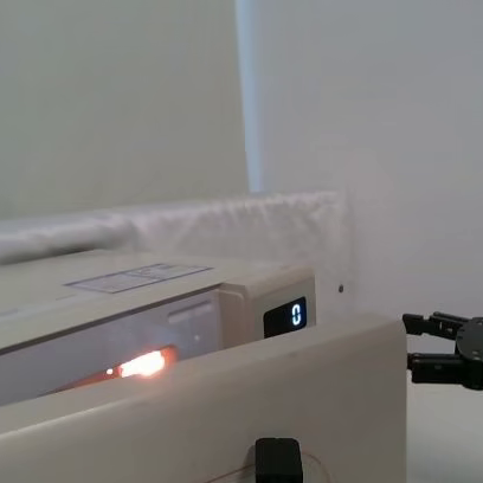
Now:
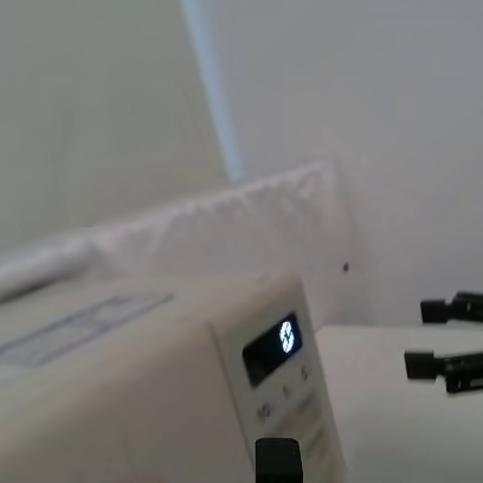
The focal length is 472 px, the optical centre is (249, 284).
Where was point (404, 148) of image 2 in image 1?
[412, 192]
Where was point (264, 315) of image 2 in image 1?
[284, 292]
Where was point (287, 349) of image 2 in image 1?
[294, 324]
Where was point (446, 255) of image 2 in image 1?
[433, 294]
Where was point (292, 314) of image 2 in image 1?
[304, 298]
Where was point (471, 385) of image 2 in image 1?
[432, 380]
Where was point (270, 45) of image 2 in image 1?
[309, 79]
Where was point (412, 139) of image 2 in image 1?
[420, 185]
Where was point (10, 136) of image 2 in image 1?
[72, 117]
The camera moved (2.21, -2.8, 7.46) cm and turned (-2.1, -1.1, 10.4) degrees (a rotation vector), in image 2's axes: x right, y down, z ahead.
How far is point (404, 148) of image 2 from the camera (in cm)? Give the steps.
Same point in image 1: (412, 192)
Lens distortion: small
Corrected for the turn = (412, 192) rotated by (2.1, 1.1, -10.4) degrees = (402, 144)
Disparity in y = 144 - 148 = -4 px, too small to triangulate
Depth by eye ≈ 80.3 cm
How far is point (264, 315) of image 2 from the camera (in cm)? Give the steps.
Same point in image 1: (284, 292)
Lens distortion: small
Corrected for the turn = (284, 292) rotated by (2.1, 1.1, -10.4) degrees = (292, 268)
Disparity in y = 268 - 315 = -47 px
Pixels from centre = 268 - 284 = -16 px
Depth = (focal length · move down - pixels from centre · move ahead) / disparity = (472 · (-2.8) - (-16) · 7.46) / (-47) = (-1321.6 - (-119.36)) / (-47) = -1202.24 / (-47) = 25.6 cm
